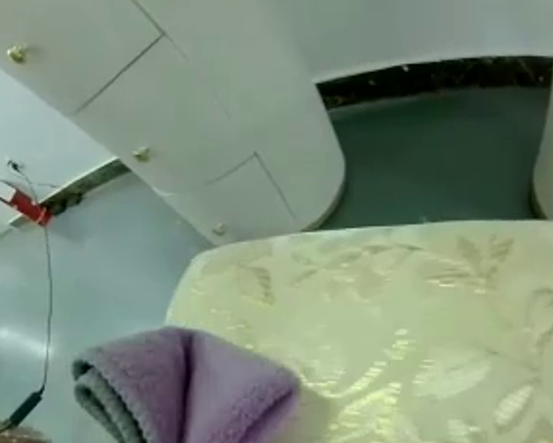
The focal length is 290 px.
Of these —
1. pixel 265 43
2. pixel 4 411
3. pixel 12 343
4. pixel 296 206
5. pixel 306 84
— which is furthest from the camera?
pixel 12 343

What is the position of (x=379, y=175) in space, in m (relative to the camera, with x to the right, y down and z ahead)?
(0.236, -0.109, 0.715)

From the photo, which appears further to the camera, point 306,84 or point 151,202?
point 151,202

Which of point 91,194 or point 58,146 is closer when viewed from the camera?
point 58,146

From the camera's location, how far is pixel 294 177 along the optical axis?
1.886 feet

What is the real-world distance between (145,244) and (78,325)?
16.46 inches

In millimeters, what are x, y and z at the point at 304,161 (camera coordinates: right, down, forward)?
(53, -110, 576)

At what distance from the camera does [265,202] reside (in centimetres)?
57.4

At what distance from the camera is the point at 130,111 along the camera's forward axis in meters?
0.377

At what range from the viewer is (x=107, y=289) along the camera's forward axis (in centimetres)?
90.7

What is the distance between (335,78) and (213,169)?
1.771 ft

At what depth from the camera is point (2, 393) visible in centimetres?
83.7

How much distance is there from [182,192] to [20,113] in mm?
1105

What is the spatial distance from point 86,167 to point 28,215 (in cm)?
70.9

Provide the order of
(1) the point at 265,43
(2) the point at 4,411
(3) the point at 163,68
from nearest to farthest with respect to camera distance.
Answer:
(3) the point at 163,68 → (1) the point at 265,43 → (2) the point at 4,411

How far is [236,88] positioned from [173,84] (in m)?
0.091

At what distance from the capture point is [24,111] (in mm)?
971

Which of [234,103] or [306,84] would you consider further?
[306,84]

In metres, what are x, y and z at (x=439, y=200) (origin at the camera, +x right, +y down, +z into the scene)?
(0.335, -0.055, 0.624)

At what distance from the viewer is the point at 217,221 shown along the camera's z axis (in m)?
0.585

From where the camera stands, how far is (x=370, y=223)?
653 millimetres

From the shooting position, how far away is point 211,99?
41.2cm

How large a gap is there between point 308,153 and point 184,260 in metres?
0.467
